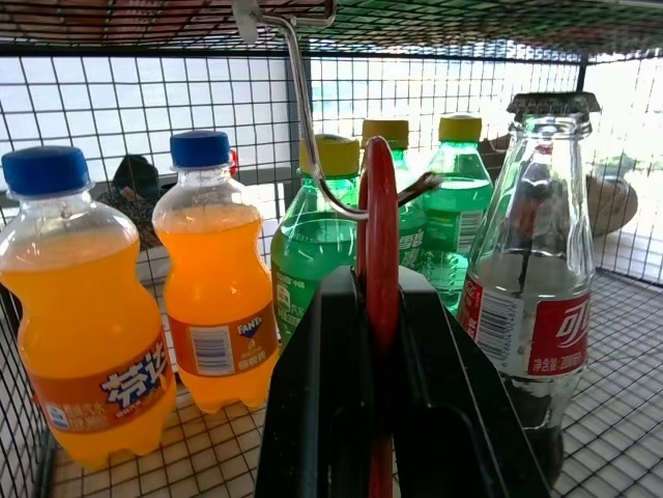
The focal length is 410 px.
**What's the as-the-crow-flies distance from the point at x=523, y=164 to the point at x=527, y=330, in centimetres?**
around 7.1 cm

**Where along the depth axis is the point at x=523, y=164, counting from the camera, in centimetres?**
around 17.1 cm

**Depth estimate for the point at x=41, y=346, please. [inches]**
around 7.5 in

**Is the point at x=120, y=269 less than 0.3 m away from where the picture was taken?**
yes

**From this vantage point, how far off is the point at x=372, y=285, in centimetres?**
around 6.8 cm

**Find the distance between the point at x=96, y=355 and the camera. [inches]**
around 7.6 in

